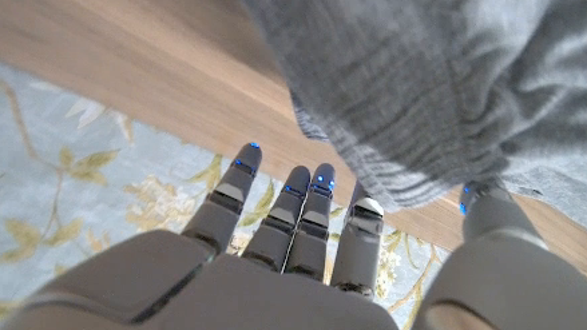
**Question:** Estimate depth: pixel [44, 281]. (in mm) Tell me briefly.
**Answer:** Approximately 326mm.

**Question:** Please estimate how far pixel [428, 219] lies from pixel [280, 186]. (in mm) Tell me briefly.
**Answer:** Close to 230mm.

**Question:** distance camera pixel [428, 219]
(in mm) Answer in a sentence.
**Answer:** That's 426mm.

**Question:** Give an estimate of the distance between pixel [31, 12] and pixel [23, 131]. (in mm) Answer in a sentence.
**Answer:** My estimate is 143mm.

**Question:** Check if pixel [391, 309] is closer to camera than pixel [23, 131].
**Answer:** no

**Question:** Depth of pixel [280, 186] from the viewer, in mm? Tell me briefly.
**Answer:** Approximately 444mm.

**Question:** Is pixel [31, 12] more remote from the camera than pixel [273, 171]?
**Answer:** no

